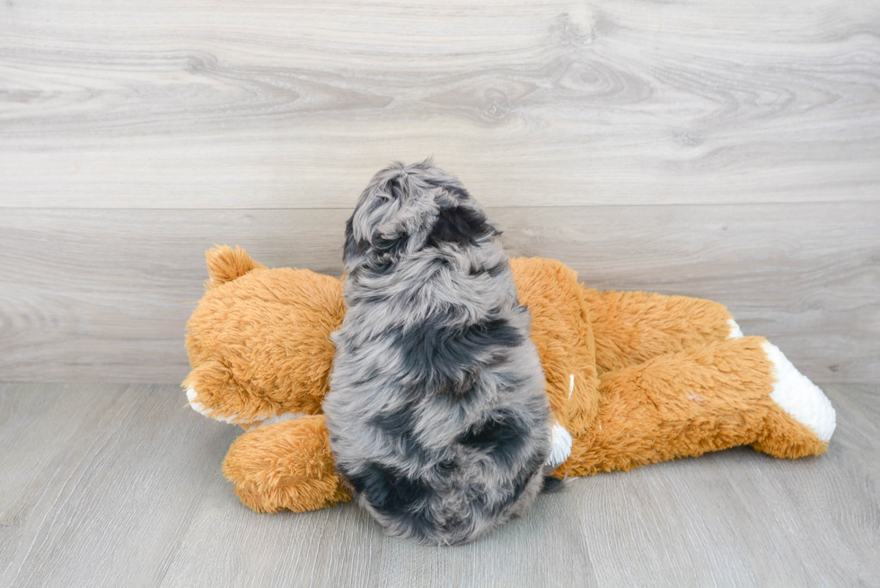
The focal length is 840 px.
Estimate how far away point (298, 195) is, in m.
0.869
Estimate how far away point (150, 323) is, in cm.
93.5
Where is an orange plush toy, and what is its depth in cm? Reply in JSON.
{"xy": [583, 355], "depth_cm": 79.6}
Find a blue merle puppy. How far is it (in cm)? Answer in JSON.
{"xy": [434, 365], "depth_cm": 64.1}
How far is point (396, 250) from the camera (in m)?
0.662
